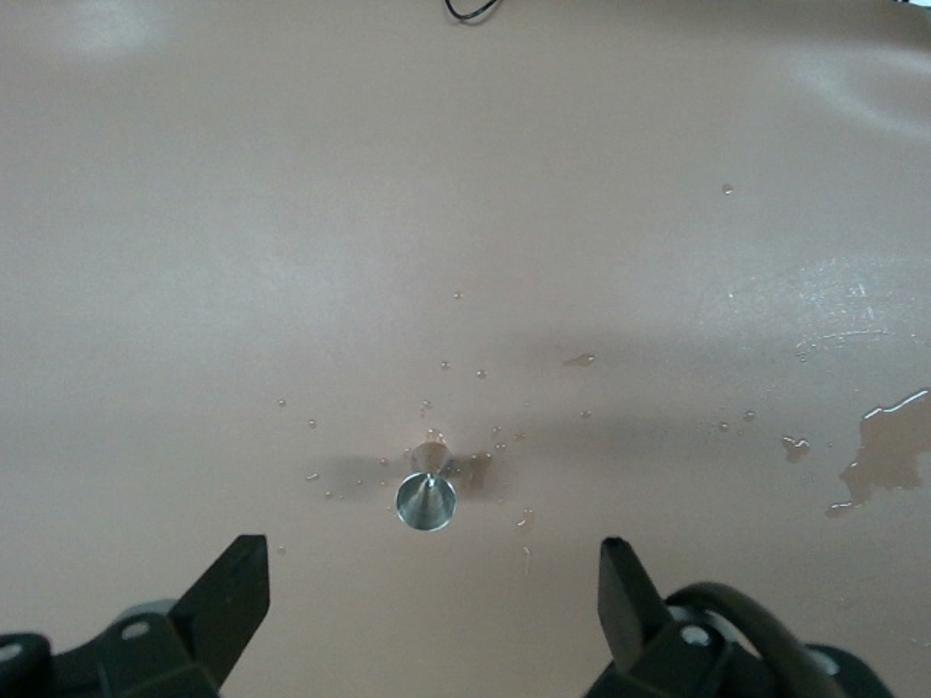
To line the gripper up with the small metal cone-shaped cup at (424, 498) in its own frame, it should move 1.1 inches left and 3.1 inches down.
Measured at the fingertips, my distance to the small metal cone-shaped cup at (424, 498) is 11.7 inches.
